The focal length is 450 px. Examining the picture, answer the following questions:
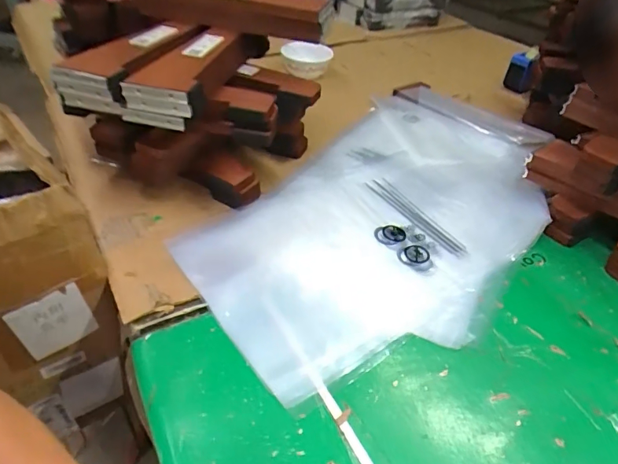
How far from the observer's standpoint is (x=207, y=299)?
517mm

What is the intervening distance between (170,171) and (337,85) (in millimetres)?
472

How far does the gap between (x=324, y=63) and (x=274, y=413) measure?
783mm

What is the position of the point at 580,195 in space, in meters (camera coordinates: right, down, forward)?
(0.371, -0.050, 0.611)

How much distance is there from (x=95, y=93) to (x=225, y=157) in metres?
0.181

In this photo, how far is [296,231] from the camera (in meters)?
0.602

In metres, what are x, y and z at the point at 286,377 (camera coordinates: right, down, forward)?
(-0.022, 0.145, 0.443)

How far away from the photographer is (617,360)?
0.478 m

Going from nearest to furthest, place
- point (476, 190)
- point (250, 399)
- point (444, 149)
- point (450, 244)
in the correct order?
point (250, 399), point (450, 244), point (476, 190), point (444, 149)

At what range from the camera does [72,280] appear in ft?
1.621

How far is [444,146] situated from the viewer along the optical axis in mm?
781

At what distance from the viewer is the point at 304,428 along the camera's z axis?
1.343ft

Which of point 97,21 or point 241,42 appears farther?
point 97,21

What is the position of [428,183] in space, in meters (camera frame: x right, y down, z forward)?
(0.188, -0.076, 0.701)

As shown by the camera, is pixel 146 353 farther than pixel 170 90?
No

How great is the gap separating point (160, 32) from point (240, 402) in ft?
1.676

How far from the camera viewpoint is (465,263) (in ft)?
1.906

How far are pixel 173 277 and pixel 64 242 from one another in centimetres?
12.0

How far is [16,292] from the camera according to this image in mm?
460

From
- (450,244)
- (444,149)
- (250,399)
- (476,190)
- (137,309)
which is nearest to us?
(250,399)

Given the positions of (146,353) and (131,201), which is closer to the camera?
(146,353)

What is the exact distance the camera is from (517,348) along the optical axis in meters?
0.487

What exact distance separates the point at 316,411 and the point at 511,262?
33.4cm
